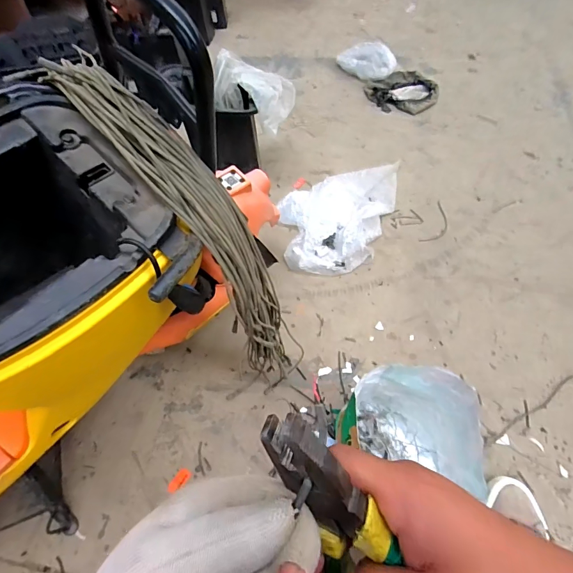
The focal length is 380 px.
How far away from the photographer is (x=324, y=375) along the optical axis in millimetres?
883

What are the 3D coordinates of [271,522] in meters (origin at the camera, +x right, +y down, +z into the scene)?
(-0.006, 0.095, 0.153)

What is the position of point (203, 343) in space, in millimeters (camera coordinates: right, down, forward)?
(-213, 145, 966)

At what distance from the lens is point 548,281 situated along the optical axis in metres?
0.988

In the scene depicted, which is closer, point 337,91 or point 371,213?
point 371,213

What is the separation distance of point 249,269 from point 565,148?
1355mm

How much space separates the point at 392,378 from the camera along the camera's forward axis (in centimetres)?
65.7

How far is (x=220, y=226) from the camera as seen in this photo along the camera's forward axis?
1.461 feet

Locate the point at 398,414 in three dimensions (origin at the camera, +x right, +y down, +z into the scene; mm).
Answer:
(228, 260, 766)

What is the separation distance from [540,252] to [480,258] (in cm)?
15.6

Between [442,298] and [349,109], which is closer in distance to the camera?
[442,298]

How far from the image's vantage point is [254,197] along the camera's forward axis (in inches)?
30.59

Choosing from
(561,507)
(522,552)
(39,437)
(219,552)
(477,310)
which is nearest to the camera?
(219,552)

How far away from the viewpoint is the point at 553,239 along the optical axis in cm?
103.5

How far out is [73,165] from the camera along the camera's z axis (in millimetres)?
444

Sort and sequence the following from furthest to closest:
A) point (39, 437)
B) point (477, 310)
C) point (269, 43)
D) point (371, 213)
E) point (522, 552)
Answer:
point (269, 43), point (371, 213), point (477, 310), point (39, 437), point (522, 552)

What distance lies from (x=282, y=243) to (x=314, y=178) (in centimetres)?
34.5

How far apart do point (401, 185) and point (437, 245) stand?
267 mm

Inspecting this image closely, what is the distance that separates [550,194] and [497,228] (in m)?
0.256

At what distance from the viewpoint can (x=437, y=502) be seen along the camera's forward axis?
0.553 ft

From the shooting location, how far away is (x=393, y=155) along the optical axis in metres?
1.379

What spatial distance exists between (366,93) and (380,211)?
0.738 metres

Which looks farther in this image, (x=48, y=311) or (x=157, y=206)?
(x=157, y=206)
